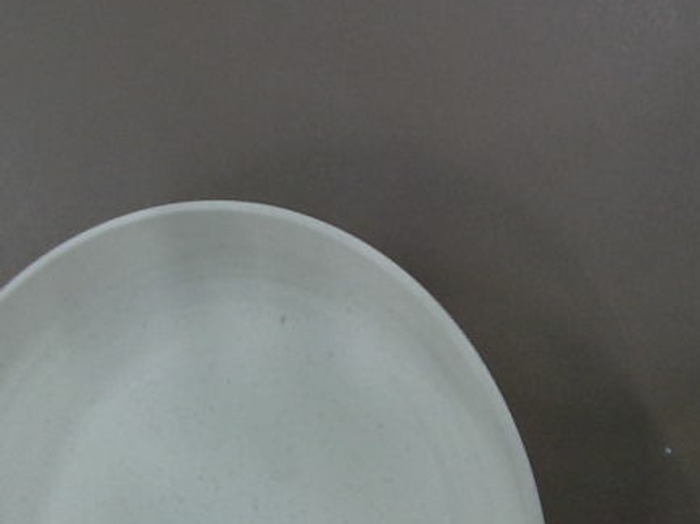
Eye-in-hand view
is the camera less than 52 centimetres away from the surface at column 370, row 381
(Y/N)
Y

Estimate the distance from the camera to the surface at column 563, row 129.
21.1 centimetres

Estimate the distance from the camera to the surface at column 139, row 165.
26.5 centimetres

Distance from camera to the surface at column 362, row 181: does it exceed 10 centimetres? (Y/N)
Y

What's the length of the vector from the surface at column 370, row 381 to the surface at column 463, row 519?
4.5 centimetres

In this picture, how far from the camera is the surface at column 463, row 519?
19.8 centimetres

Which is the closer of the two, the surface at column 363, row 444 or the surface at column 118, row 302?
the surface at column 363, row 444

